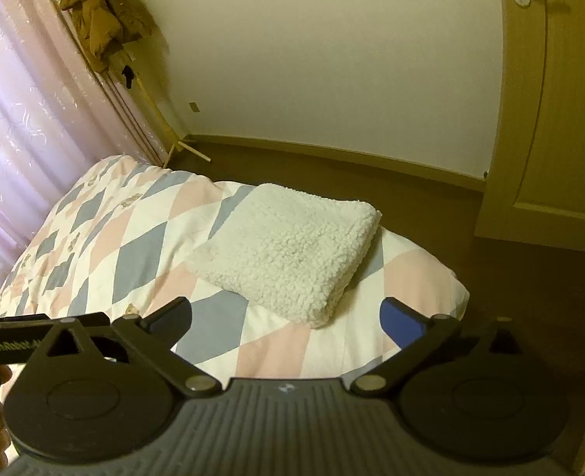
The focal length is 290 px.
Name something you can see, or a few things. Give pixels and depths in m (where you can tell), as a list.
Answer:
- brown jacket (101, 16): 0.978 m
- door (556, 136)
- white fleece garment (288, 249): 0.422 m

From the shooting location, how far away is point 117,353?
0.07m

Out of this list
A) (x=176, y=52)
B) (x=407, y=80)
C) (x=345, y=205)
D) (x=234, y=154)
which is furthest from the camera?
(x=234, y=154)

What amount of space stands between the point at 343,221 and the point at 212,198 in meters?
0.35

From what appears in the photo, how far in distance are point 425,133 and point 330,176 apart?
1.832ft

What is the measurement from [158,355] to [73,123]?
2101 mm

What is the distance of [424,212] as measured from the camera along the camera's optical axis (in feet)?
3.92

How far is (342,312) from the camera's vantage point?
1.364 feet

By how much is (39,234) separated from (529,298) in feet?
6.86

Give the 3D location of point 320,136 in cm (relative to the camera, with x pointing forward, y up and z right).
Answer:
(149.5, 54.6, 15.1)

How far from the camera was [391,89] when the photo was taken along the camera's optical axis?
1.04 metres

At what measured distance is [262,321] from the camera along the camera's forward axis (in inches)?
17.75

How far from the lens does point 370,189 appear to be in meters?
1.37

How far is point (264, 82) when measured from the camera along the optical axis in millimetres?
1366

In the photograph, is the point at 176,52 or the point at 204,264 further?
the point at 176,52

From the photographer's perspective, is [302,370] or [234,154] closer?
[302,370]

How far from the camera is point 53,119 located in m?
1.27

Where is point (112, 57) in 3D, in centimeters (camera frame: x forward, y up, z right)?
(127.3, 110.8, -110.9)
